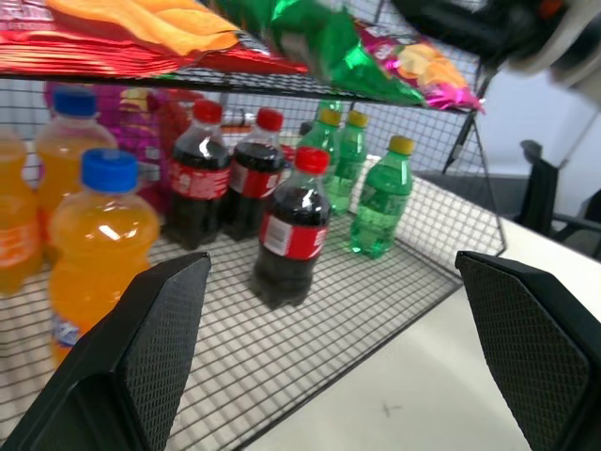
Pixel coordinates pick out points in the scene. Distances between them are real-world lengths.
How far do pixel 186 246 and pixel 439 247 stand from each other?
367 mm

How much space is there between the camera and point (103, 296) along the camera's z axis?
0.682 ft

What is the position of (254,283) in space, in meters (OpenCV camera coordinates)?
(-0.044, 0.052, 0.355)

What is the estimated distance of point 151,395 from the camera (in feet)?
0.216

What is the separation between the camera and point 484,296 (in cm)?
8.9

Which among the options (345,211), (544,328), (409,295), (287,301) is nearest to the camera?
(544,328)

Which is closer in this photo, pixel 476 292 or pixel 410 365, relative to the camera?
pixel 476 292

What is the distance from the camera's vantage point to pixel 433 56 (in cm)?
37.2

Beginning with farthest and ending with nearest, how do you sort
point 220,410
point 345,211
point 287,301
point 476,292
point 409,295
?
point 345,211 > point 409,295 > point 287,301 > point 220,410 > point 476,292

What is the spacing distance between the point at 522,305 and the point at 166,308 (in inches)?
2.81

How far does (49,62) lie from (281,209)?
0.684 feet

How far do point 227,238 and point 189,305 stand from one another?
35.4 centimetres

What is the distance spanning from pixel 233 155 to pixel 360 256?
20.7 centimetres

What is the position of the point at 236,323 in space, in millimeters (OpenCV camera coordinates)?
(-57, 84, 328)

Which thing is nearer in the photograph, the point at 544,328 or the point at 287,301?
the point at 544,328

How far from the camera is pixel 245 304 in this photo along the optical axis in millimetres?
351

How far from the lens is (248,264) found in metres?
0.404

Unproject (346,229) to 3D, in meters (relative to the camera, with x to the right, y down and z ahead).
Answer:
(0.064, 0.002, 0.527)

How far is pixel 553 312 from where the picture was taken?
0.067 meters

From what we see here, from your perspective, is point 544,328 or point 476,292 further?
point 476,292

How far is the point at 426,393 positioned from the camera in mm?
311

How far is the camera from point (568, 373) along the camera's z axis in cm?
6.2

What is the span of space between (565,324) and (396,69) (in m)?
0.345
